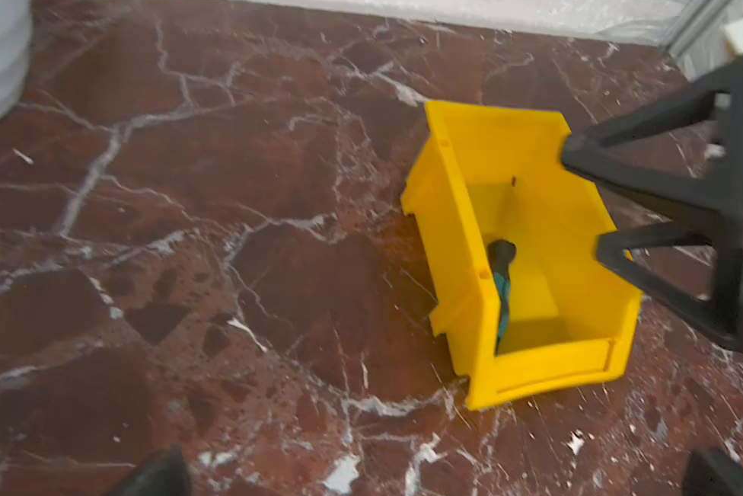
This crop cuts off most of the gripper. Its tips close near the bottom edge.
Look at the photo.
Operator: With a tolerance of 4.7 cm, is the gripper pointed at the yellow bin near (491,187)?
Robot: No.
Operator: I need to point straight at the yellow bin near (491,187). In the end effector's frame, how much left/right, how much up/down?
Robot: Right by 4.8 cm / down by 10.5 cm.
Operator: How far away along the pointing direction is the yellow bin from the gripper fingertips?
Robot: 32.2 cm.
